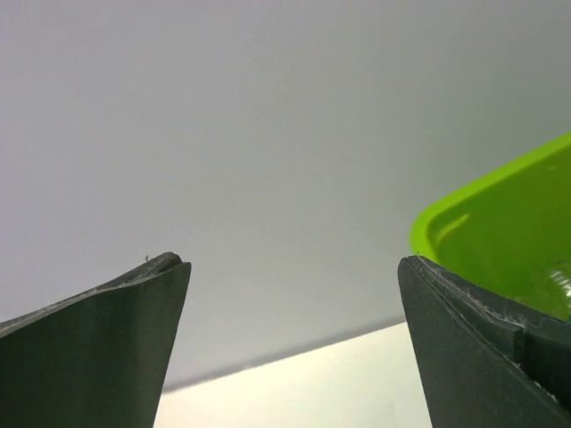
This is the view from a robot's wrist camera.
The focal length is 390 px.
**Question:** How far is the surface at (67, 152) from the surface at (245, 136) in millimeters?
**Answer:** 261

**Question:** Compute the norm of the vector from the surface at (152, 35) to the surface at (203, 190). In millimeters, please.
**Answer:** 225

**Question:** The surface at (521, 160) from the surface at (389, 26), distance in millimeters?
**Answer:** 204

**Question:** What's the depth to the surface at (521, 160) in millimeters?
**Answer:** 359

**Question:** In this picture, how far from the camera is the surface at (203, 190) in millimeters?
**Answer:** 590

